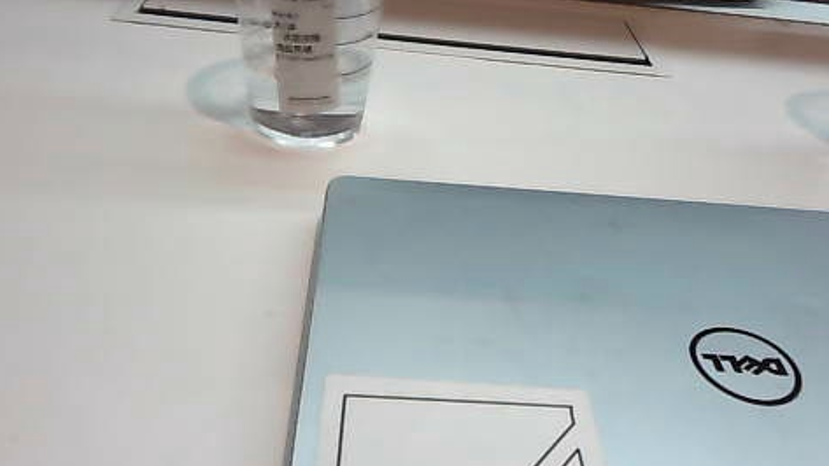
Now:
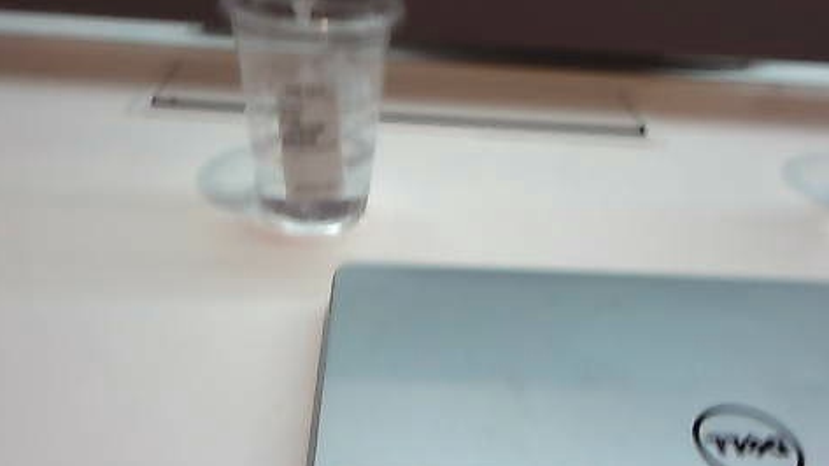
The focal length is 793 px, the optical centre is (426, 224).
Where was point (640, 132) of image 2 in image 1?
[646, 62]
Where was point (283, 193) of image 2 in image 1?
[275, 105]
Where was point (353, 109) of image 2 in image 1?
[351, 18]
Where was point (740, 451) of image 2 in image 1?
[737, 369]
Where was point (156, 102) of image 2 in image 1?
[145, 10]
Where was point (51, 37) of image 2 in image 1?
out of view
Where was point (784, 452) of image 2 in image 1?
[781, 372]
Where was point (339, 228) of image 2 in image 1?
[333, 142]
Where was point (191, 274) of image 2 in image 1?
[181, 181]
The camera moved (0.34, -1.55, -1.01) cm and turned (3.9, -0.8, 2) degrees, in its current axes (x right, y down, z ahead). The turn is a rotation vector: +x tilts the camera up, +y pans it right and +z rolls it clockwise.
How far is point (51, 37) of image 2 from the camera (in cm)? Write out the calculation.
In image 1: out of view, so can't triangulate
Estimated depth: about 69.6 cm
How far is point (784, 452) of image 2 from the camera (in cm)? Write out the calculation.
In image 1: (781, 372)
Lens distortion: small
Corrected for the turn = (781, 372) rotated by (-3.9, 0.8, -2) degrees = (806, 417)
Shift in y = 417 - 452 = -35 px
Pixels from centre = 417 - 224 = 193 px
Depth = (focal length * move down - pixels from centre * move ahead) / shift = (793 * (-1.55) - 193 * (-1.01)) / (-35) = (-1229.15 - (-194.93)) / (-35) = -1034.22 / (-35) = 29.5 cm
